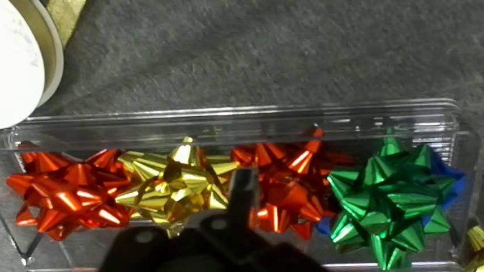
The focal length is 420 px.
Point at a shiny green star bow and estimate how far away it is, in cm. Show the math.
Pixel: (394, 194)
Endpoints: (330, 184), (447, 221)
Apparent size = sqrt((447 - 330)**2 + (221 - 184)**2) = 123 px
Physical size ~ 6.1 cm
Distance = focal length * physical size / apparent size = 420 * 6.1 / 123 = 20.8 cm
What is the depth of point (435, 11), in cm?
19.9
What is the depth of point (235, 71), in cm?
21.7
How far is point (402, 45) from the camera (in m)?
0.207
